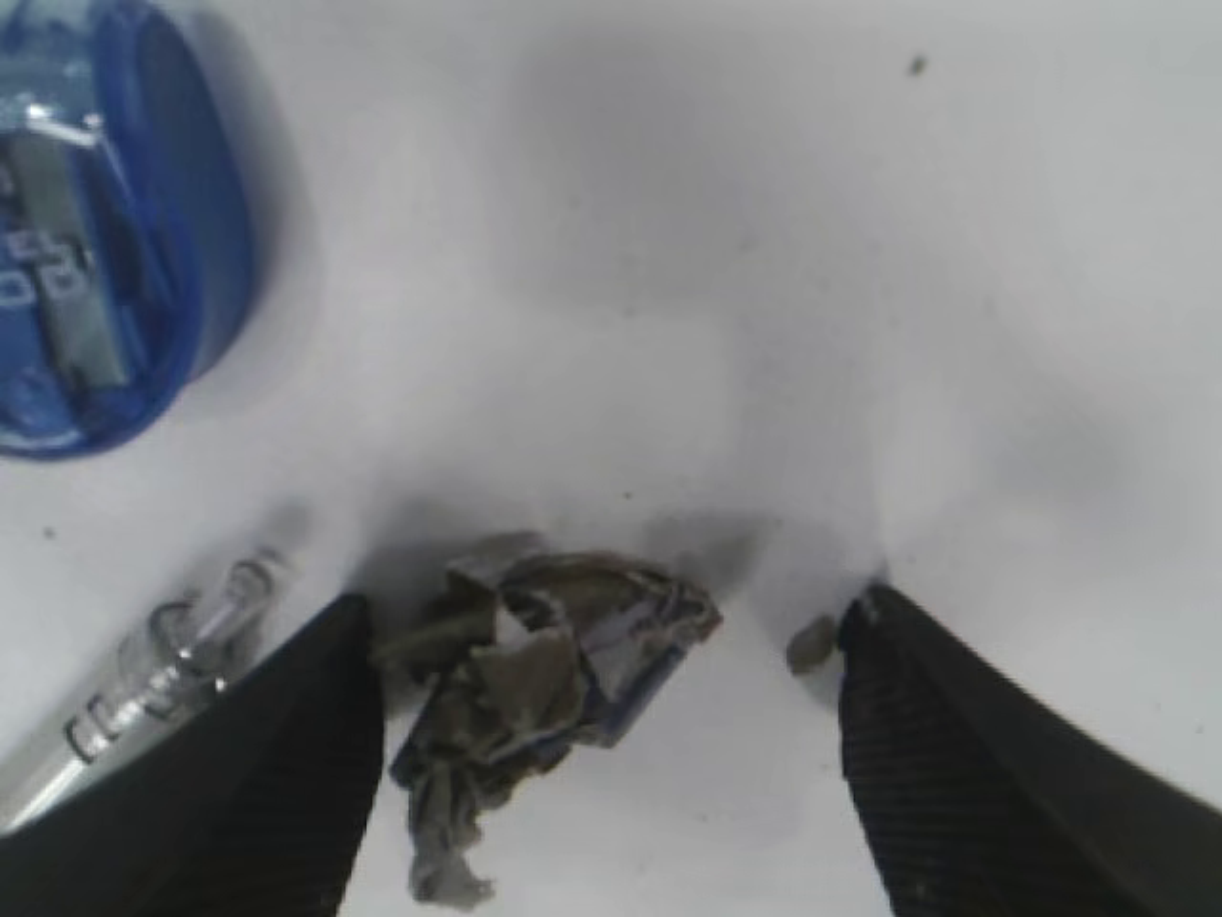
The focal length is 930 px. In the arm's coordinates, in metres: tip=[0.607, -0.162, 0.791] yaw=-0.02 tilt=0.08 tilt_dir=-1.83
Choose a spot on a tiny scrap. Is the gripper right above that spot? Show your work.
Tiny scrap: at (808, 644)
Going straight down, the gripper lands at: (605, 619)
Error right in the picture ≈ 0.026 m
Error up in the picture ≈ -0.001 m
Picture right, in the arm's axes = (cos(yaw), sin(yaw)) = (cos(-0.02), sin(-0.02)) = (1.000, -0.020)
Picture up, in the arm's axes = (-sin(yaw), cos(yaw)) = (0.020, 1.000)
Move = error right × picture right + error up × picture up = 0.026 × (1.000, -0.020) + (-0.001) × (0.020, 1.000) = (0.026, -0.002) m
Target = tip + move = (0.607, -0.162) + (0.026, -0.002) = (0.633, -0.164) m
Length of the move = √(0.026² + (-0.002)²) = 0.026 m
Lined up (within 0.02 m)? 0.026 ≥ 0.02, so no
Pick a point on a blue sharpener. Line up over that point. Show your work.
Blue sharpener: at (96, 230)
Going straight down, the gripper lands at: (605, 619)
Error right in the picture ≈ -0.043 m
Error up in the picture ≈ 0.056 m
Picture right, in the arm's axes = (cos(yaw), sin(yaw)) = (cos(-0.02), sin(-0.02)) = (1.000, -0.020)
Picture up, in the arm's axes = (-sin(yaw), cos(yaw)) = (0.020, 1.000)
Move = error right × picture right + error up × picture up = -0.043 × (1.000, -0.020) + 0.056 × (0.020, 1.000) = (-0.042, 0.057) m
Target = tip + move = (0.607, -0.162) + (-0.042, 0.057) = (0.565, -0.105) m
Length of the move = √((-0.042)² + 0.057²) = 0.071 m
Lined up already (within 0.02 m)? 0.071 ≥ 0.02, so no
